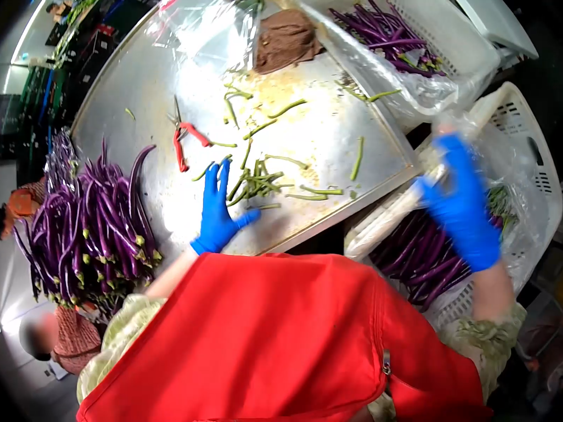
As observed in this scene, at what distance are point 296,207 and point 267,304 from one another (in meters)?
0.306

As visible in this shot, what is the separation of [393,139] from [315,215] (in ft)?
0.740

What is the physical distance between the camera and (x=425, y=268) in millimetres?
509

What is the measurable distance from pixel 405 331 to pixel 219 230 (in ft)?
1.048

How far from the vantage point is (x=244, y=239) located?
48.7 cm

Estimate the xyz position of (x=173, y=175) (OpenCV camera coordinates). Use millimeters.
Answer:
(-293, -95, 528)

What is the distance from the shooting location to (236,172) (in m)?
0.470

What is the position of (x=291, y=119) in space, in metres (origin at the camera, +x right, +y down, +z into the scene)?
(0.020, -0.191, 0.424)

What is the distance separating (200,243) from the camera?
366 millimetres

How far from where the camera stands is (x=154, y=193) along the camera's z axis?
555 millimetres

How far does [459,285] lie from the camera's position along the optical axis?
1.400 ft

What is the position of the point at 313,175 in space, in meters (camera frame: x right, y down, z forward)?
(0.064, -0.071, 0.427)

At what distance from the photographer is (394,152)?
37.6cm

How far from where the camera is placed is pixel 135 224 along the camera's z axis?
543mm

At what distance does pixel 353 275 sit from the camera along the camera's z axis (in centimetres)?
21.3

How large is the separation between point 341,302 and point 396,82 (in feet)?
1.412

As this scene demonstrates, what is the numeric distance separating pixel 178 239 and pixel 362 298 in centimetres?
52.4
